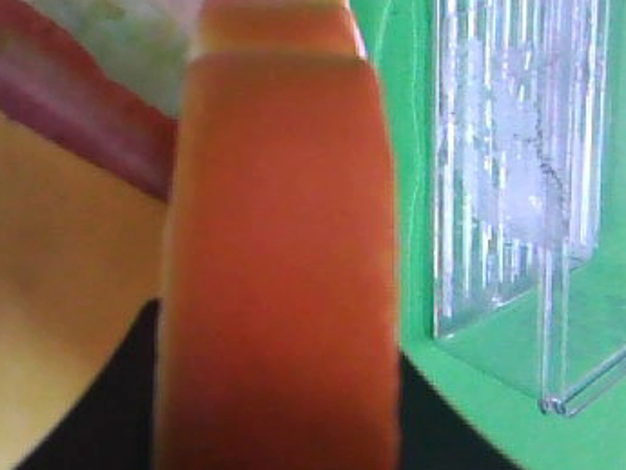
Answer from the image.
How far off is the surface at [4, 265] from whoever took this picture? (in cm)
14.8 centimeters
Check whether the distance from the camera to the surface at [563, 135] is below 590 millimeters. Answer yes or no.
yes
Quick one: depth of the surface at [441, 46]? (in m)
0.285 meters
